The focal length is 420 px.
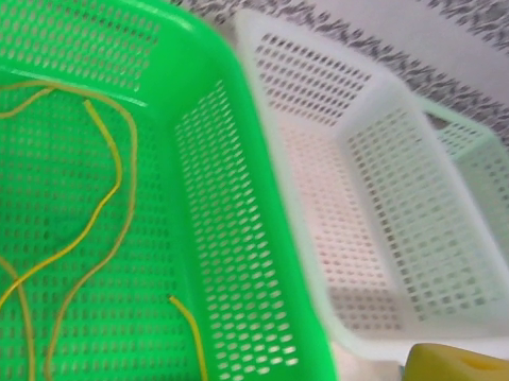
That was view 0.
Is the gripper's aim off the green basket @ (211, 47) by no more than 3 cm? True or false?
False

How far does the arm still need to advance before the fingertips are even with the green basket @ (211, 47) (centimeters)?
Roughly 33.6 cm

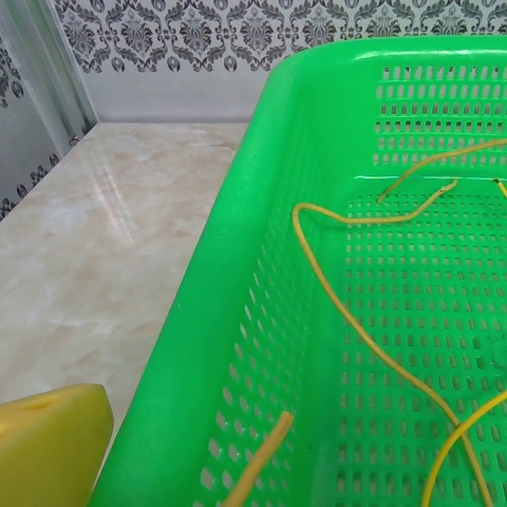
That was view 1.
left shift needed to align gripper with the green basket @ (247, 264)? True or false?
True

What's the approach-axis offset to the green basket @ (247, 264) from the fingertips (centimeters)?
Roughly 5.7 cm

